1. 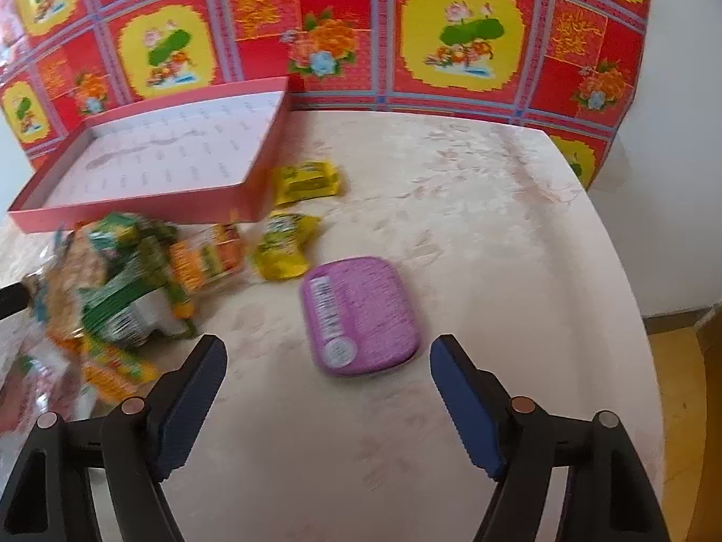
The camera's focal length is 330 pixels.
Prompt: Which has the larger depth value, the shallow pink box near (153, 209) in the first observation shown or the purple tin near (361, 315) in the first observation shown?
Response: the shallow pink box

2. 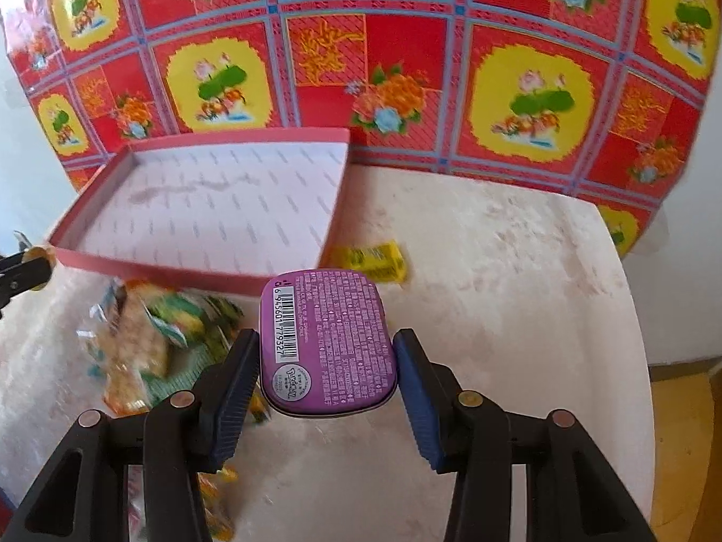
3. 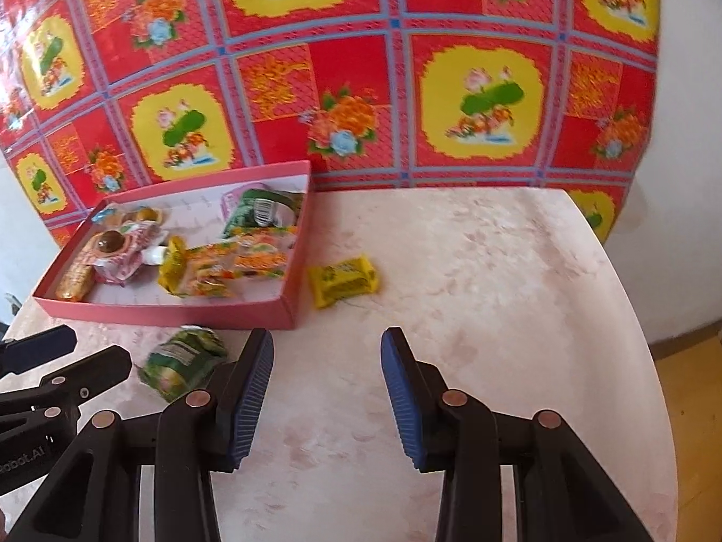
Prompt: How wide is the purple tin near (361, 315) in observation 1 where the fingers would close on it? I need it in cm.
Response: 4.8 cm

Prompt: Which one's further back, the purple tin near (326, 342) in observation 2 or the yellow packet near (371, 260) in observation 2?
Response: the yellow packet

